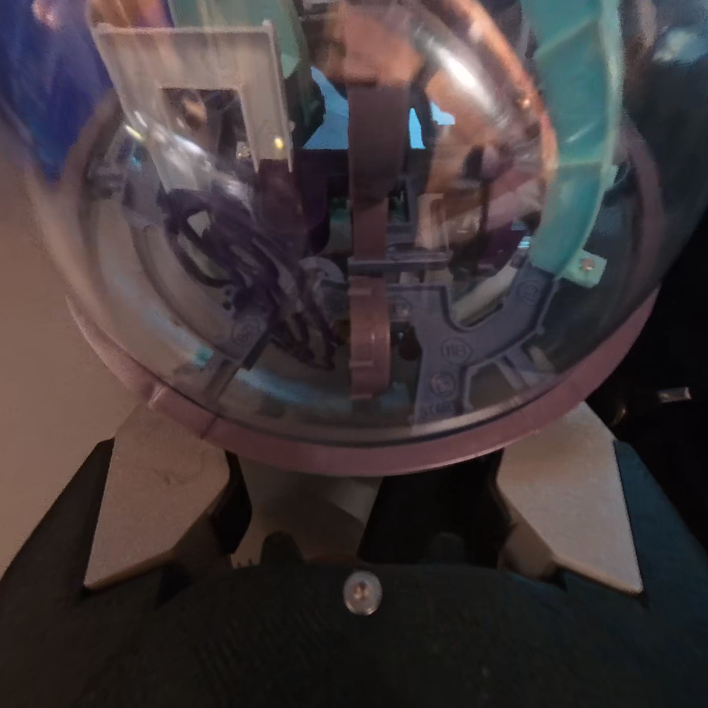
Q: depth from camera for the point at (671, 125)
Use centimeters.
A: The camera is 5.7 cm from the point at (671, 125).
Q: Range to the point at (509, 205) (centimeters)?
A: Looks like 6.2 cm.
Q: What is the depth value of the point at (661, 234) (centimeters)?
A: I'd say 6.4 cm.
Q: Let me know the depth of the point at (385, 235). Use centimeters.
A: Looks like 6.4 cm.
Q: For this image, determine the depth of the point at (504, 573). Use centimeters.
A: Roughly 5.0 cm.
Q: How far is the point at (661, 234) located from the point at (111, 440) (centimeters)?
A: It's about 13.2 cm.
